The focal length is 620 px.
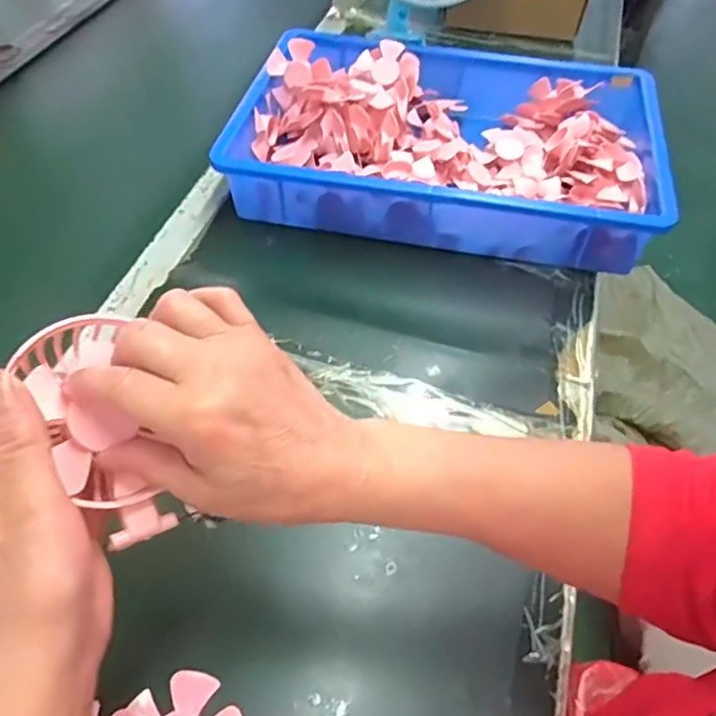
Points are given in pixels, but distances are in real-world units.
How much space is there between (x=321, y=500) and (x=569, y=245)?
0.416m

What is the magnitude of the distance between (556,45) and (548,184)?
0.377 m

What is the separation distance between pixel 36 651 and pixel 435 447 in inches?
7.08

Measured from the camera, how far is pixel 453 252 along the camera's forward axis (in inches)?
24.49

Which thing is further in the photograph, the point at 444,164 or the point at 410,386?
the point at 444,164

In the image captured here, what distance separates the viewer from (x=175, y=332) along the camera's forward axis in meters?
0.269

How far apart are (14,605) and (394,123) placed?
1.828 feet

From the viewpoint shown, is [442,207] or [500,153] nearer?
[442,207]

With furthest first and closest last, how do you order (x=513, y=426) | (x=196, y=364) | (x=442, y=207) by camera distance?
(x=442, y=207) → (x=513, y=426) → (x=196, y=364)

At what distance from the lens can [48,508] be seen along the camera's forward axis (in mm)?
242

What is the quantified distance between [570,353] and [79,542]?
0.429 metres

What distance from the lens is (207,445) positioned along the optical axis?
0.249 meters

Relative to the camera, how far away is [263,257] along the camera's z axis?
2.031ft

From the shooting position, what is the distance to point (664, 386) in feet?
3.642

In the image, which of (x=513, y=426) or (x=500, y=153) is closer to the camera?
(x=513, y=426)

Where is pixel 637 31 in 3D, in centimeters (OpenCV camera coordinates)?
(88.6, -103.3, 194.8)

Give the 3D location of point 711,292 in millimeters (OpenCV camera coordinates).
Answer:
(917, -169, 1597)

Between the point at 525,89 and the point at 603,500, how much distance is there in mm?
574

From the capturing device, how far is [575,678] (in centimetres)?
60.8

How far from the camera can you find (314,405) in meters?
0.283

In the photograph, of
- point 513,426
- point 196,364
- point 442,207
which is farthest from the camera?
point 442,207

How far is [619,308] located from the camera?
122.0 cm

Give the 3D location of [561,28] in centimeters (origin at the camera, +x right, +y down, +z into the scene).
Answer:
(31.8, -51.3, 96.0)
